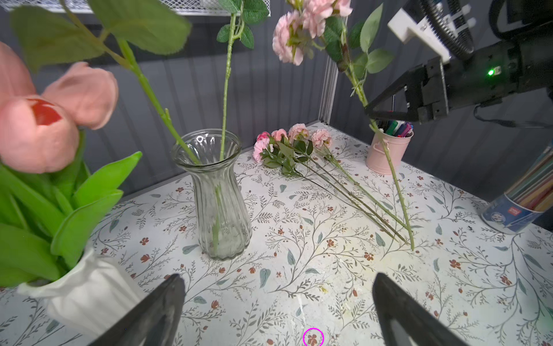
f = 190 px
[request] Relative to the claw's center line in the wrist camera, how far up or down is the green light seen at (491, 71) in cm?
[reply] Offset is 8.5 centimetres up.
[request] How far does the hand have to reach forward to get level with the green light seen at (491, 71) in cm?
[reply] Estimated 15.8 centimetres.
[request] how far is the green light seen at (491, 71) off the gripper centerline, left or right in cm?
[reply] 22.1 centimetres to the right, approximately.
